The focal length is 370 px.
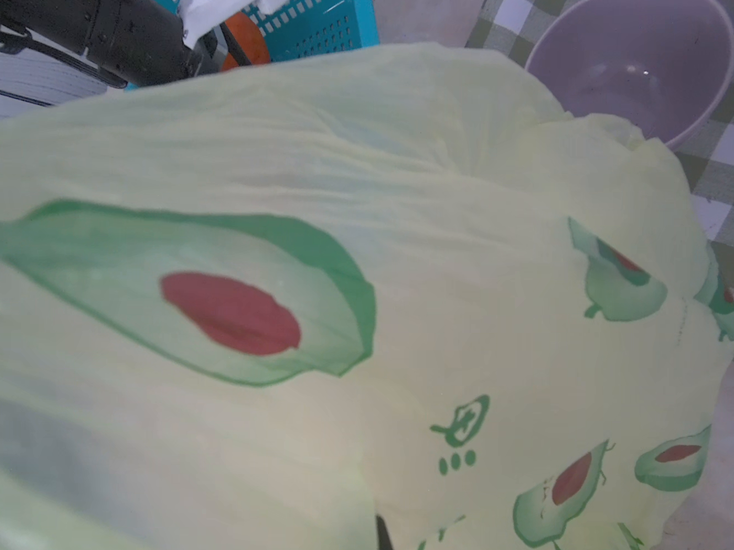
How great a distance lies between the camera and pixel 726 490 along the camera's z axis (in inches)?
9.01

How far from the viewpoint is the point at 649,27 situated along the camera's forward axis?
255 mm

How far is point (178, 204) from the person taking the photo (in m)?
0.071

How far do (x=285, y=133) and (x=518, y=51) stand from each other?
0.317 meters

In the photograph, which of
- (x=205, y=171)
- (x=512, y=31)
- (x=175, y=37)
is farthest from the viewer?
(x=512, y=31)

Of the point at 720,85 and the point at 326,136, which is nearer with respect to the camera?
the point at 326,136

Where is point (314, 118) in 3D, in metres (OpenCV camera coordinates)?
(-0.012, -0.032, 0.087)

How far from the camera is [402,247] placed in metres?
0.088

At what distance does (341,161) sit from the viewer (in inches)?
3.43

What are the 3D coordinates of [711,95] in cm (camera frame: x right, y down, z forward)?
(20.3, -9.8, 23.0)

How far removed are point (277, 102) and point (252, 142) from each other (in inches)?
0.44

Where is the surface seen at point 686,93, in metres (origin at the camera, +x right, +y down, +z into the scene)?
(0.205, -0.107, 0.250)

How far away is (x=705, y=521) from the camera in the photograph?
0.229 metres

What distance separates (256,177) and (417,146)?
0.045m

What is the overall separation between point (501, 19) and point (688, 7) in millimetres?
136

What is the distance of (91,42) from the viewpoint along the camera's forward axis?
25.2 cm

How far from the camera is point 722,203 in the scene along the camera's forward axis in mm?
256

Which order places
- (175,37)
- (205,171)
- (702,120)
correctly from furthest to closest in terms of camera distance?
(175,37) → (702,120) → (205,171)

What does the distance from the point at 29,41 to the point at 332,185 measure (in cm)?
29.1

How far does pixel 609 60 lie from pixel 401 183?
0.268 meters

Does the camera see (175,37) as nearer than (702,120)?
No

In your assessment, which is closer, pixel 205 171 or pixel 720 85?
pixel 205 171

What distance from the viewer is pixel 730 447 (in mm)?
233
